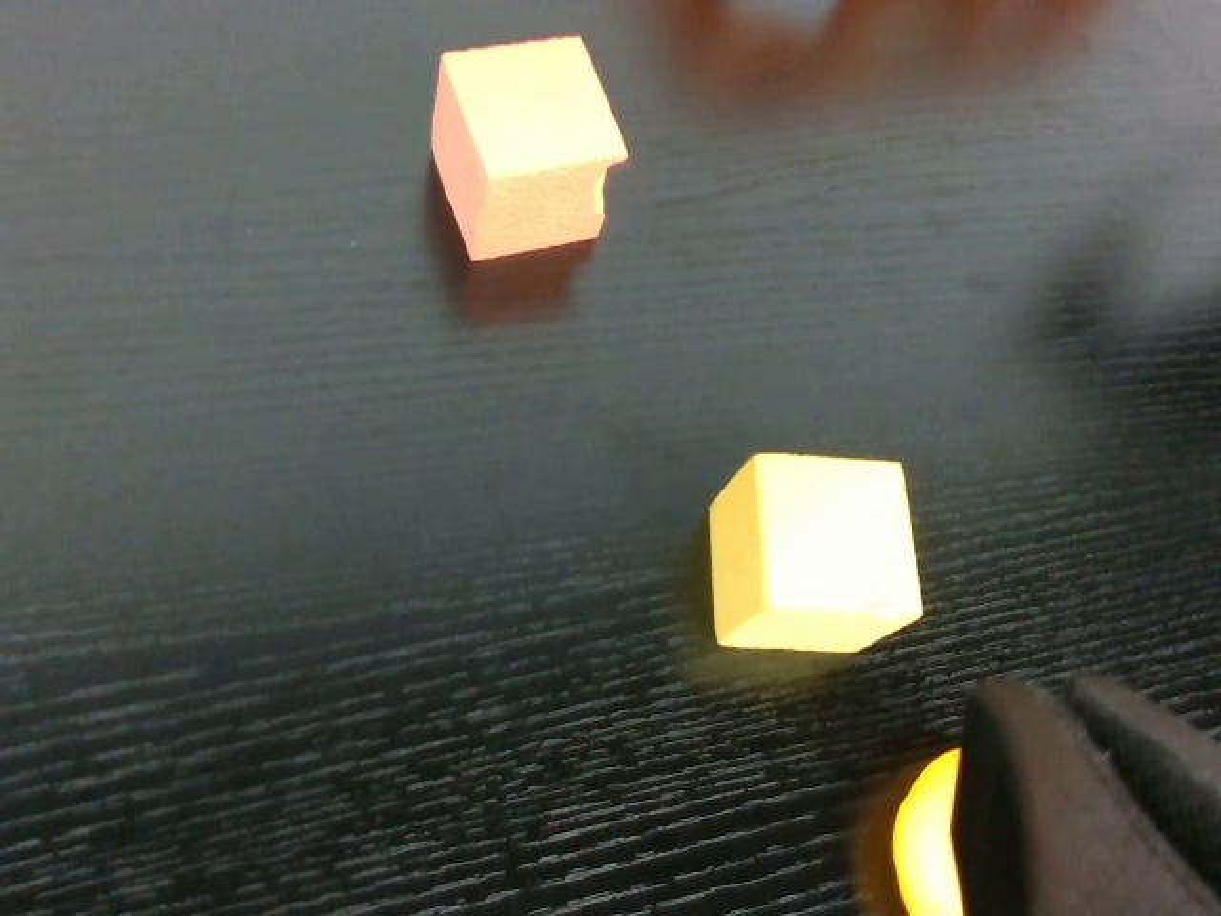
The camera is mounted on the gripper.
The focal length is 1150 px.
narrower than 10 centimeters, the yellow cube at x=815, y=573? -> yes
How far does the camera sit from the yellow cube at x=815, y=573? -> 25.4 centimeters
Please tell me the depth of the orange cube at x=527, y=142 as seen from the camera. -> 28.4 centimeters
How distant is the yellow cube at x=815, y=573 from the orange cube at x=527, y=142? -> 12.6 centimeters
